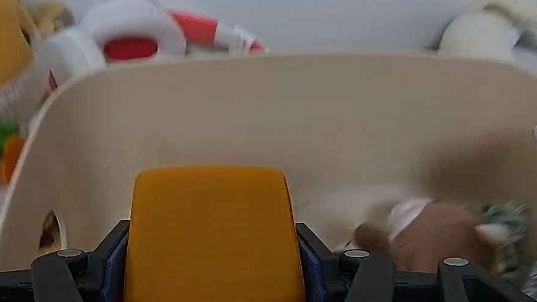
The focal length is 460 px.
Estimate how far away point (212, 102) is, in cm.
24.5
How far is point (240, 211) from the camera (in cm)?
12.1
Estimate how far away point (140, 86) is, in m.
0.231
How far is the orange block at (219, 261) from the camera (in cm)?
11.6
